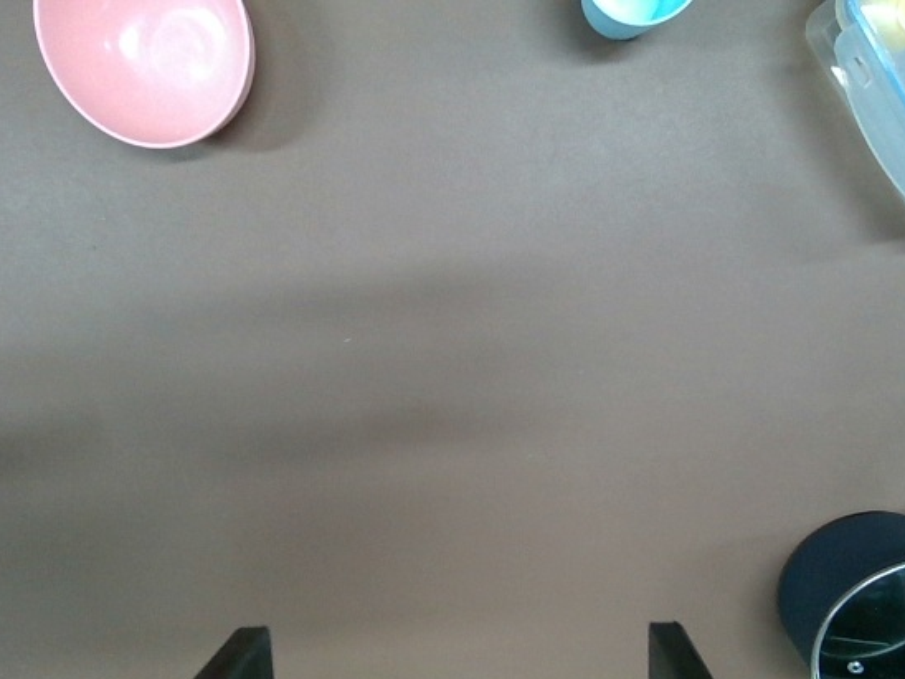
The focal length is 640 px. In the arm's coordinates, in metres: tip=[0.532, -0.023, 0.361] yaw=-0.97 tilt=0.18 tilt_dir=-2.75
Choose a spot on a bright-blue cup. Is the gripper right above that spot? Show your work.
Bright-blue cup: pixel (625, 25)
Going straight down, the gripper lands at: (503, 344)
Gap right in the picture ≈ 0.082 m
Gap up in the picture ≈ 0.214 m
Picture right, in the arm's axes = (cos(yaw), sin(yaw)) = (cos(-0.97), sin(-0.97)) = (0.565, -0.825)
Picture up, in the arm's axes = (-sin(yaw), cos(yaw)) = (0.825, 0.565)
Move = gap right × picture right + gap up × picture up = 0.082 × (0.565, -0.825) + 0.214 × (0.825, 0.565) = (0.223, 0.053) m
Goal = tip + move = (0.532, -0.023) + (0.223, 0.053) = (0.755, 0.030) m
Distance to move = √(0.223² + 0.053²) = 0.229 m
Lined up (within 0.02 m)? 0.229 ≥ 0.02, so no
